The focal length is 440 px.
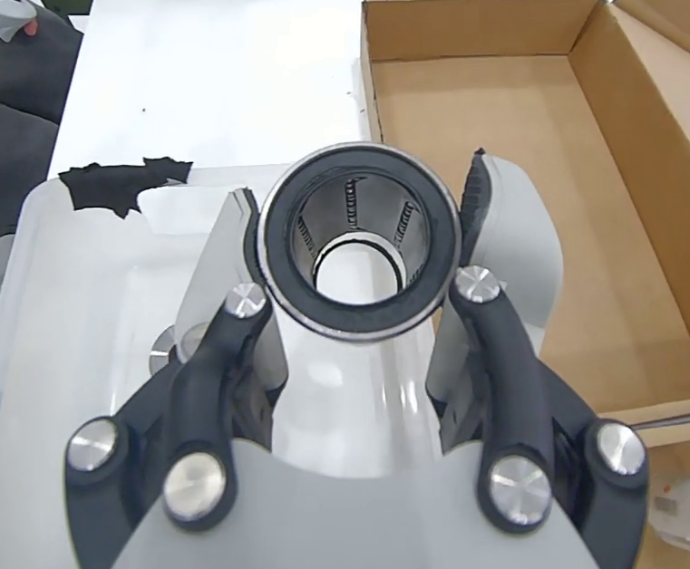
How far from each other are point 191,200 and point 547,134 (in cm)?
28.8

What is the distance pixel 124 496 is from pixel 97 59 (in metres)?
0.436

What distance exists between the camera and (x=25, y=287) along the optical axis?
0.219 meters

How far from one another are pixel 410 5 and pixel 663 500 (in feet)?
1.229

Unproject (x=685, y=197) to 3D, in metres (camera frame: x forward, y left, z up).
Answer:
(0.276, -0.238, 0.056)

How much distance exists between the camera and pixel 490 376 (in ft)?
0.251

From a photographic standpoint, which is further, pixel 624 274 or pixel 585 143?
pixel 585 143

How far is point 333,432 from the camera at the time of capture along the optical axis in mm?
285

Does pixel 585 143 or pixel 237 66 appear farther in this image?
pixel 237 66

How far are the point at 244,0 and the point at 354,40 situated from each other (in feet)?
0.413

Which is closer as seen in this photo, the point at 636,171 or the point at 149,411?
the point at 149,411

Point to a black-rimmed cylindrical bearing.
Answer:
(393, 219)

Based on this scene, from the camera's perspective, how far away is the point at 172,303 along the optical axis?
12.21 inches

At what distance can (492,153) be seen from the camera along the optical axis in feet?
1.114

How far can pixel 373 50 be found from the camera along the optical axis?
0.355 metres

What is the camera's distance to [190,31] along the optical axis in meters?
0.388

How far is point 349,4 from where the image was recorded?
396mm

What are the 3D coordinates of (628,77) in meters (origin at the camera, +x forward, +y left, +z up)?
(0.304, -0.229, 0.163)
